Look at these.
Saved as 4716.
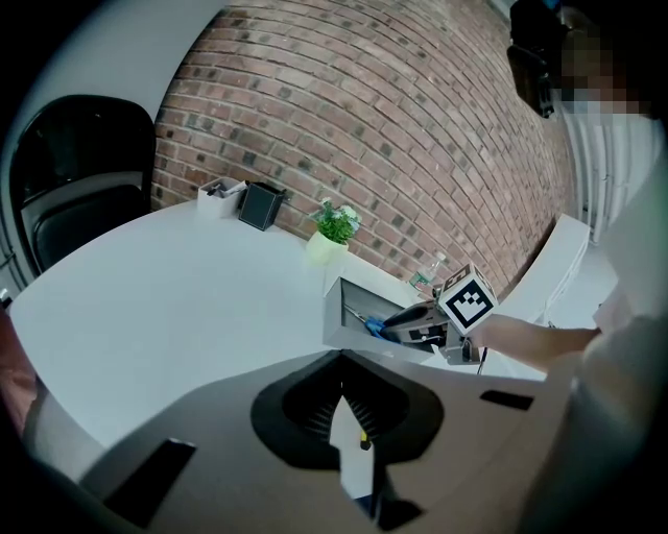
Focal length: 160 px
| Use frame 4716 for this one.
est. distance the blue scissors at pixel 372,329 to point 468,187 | 26.8 inches |
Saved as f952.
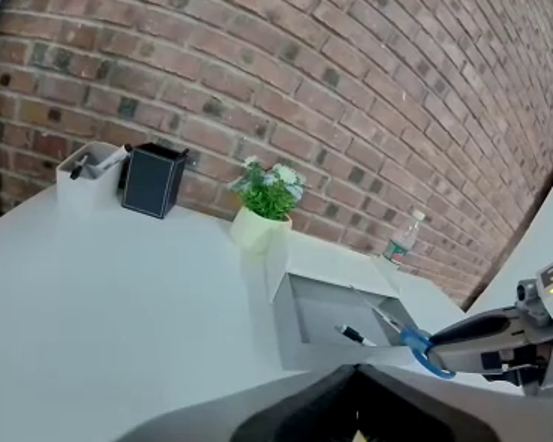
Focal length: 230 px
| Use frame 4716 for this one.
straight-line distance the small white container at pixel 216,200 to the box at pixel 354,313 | 17.4 inches |
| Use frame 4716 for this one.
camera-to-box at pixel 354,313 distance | 13.4 inches |
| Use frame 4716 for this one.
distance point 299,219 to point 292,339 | 16.4 inches |
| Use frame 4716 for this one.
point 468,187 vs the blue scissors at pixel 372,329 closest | the blue scissors at pixel 372,329 |
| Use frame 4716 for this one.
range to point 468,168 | 17.6 inches |
